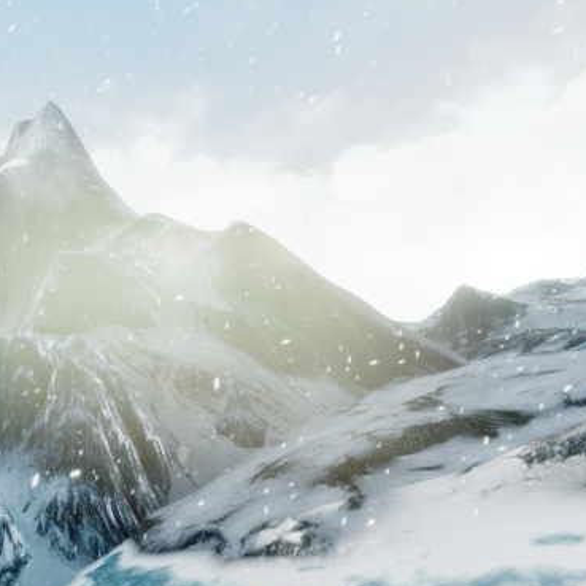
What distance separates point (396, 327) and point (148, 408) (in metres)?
14.3

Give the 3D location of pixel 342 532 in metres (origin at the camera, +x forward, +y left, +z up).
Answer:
(8.06, -0.68, -3.57)

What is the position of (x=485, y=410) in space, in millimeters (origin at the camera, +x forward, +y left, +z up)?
(12066, -4216, -2578)

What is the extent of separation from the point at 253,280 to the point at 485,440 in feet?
52.1

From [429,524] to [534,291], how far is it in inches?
2184

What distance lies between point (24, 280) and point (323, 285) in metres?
20.7

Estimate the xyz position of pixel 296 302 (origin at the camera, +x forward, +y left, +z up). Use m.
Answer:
(24.19, -0.03, -0.39)

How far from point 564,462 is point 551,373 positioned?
8231 mm

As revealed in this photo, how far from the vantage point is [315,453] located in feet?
39.0

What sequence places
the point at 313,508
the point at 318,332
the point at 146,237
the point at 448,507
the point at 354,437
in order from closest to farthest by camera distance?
the point at 448,507
the point at 313,508
the point at 354,437
the point at 318,332
the point at 146,237

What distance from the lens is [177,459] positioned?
1489cm

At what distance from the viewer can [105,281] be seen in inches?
891

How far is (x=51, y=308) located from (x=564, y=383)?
18.6 m

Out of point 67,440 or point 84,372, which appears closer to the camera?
point 67,440

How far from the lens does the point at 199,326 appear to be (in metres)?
21.7

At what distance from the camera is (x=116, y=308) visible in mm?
22167

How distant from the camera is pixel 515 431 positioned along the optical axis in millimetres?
10763

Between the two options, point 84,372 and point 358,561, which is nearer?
point 358,561

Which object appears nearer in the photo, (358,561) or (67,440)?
(358,561)

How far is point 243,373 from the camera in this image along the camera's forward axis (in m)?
18.9

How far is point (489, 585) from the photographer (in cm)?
603

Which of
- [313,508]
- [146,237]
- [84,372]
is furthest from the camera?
[146,237]

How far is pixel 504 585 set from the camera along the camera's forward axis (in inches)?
235
